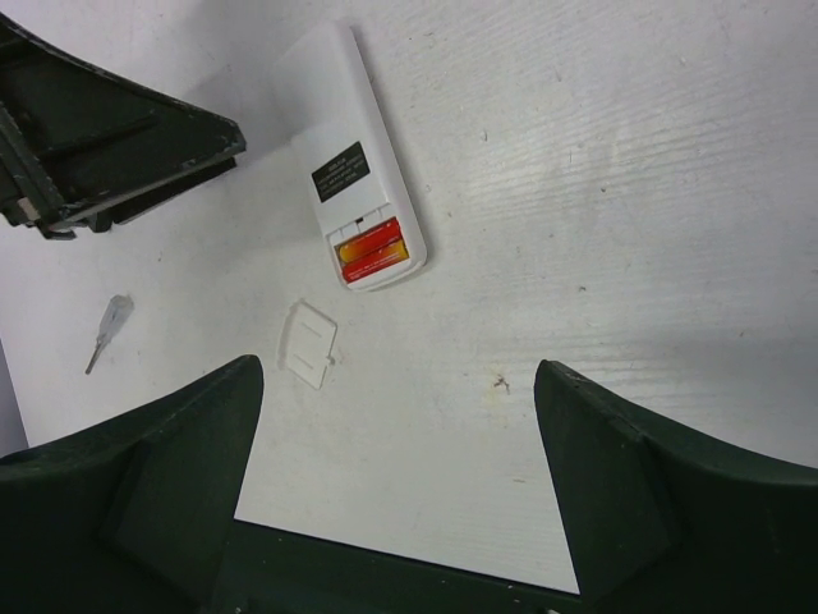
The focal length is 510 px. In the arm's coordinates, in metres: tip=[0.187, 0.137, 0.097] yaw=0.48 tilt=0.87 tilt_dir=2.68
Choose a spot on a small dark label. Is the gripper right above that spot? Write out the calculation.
Small dark label: at (348, 166)
Spot straight below the gripper: (525, 311)
Offset right in the image ≈ -0.088 m
Offset up in the image ≈ 0.065 m
Image right, in the arm's axes = (cos(yaw), sin(yaw)) = (cos(0.48), sin(0.48)) = (0.887, 0.462)
Image up, in the arm's axes = (-sin(yaw), cos(yaw)) = (-0.462, 0.887)
Move = offset right × image right + offset up × image up = -0.088 × (0.887, 0.462) + 0.065 × (-0.462, 0.887) = (-0.108, 0.017) m
New position = tip + move = (0.187, 0.137) + (-0.108, 0.017) = (0.079, 0.154) m
Distance to move = √((-0.108)² + 0.017²) = 0.109 m
Lined up (within 0.02 m)? 0.109 ≥ 0.02, so no
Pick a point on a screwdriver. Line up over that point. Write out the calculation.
Screwdriver: at (120, 306)
Spot straight below the gripper: (525, 311)
Offset right in the image ≈ -0.354 m
Offset up in the image ≈ -0.040 m
Image right, in the arm's axes = (cos(yaw), sin(yaw)) = (cos(0.48), sin(0.48)) = (0.887, 0.462)
Image up, in the arm's axes = (-sin(yaw), cos(yaw)) = (-0.462, 0.887)
Move = offset right × image right + offset up × image up = -0.354 × (0.887, 0.462) + (-0.040) × (-0.462, 0.887) = (-0.296, -0.199) m
New position = tip + move = (0.187, 0.137) + (-0.296, -0.199) = (-0.109, -0.062) m
Distance to move = √((-0.296)² + (-0.199)²) = 0.357 m
Lined up already (within 0.02 m)? 0.357 ≥ 0.02, so no
